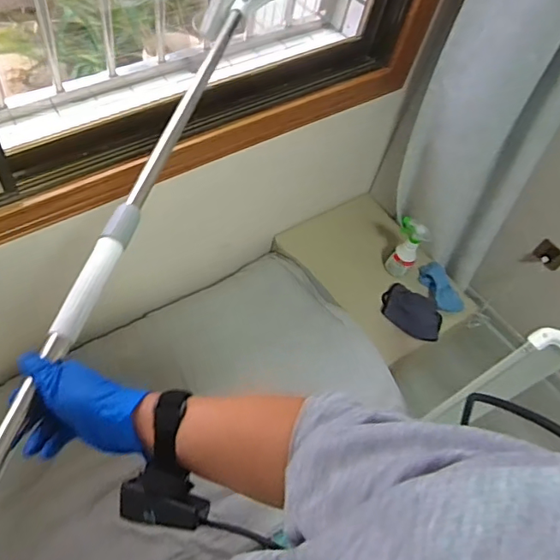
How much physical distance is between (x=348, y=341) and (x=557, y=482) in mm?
1110

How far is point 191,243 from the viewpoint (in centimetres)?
150.2

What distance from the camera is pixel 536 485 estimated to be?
22.8cm

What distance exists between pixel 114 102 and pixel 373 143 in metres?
0.794

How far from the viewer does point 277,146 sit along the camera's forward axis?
146.8cm

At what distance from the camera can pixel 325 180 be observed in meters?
1.561

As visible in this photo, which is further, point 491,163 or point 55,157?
point 491,163

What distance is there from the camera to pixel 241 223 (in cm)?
153.4

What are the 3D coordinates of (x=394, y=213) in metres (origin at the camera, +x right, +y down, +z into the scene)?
(0.348, -0.231, 1.648)

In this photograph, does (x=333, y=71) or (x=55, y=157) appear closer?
(x=55, y=157)

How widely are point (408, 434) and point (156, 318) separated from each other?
1.027 meters

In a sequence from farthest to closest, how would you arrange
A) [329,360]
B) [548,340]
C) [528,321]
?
1. [528,321]
2. [329,360]
3. [548,340]

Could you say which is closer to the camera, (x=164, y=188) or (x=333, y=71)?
(x=333, y=71)

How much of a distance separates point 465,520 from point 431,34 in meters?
1.230

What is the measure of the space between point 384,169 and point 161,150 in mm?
1078

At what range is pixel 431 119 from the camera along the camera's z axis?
130.7cm

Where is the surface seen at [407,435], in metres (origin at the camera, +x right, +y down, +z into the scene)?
(0.071, 0.085, 0.330)

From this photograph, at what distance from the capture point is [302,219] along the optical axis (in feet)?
5.209

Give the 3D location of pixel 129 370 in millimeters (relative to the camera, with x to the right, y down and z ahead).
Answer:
(-361, 197, 1212)

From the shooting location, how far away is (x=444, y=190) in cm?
143.7

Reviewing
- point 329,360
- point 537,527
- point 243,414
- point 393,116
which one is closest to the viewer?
point 537,527

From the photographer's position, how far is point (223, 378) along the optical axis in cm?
122.9

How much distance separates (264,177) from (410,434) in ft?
4.075
